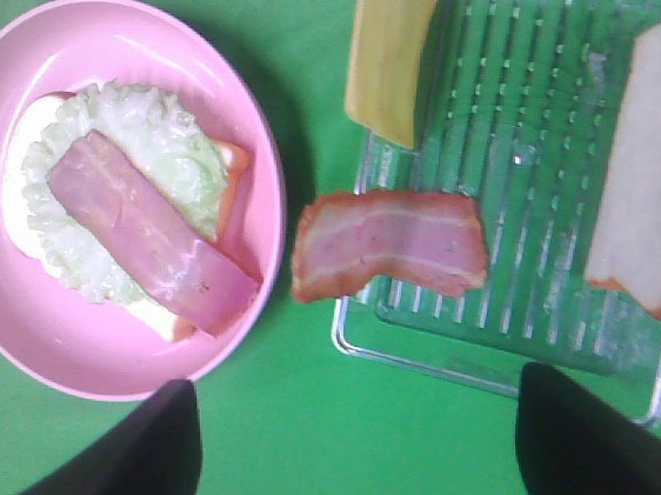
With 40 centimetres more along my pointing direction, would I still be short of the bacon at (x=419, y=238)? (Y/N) N
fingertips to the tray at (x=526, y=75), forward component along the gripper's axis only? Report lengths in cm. 19 centimetres
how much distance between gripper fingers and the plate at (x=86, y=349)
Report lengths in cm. 27 centimetres
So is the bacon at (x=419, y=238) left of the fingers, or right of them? right
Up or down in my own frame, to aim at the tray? up
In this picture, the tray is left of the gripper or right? right
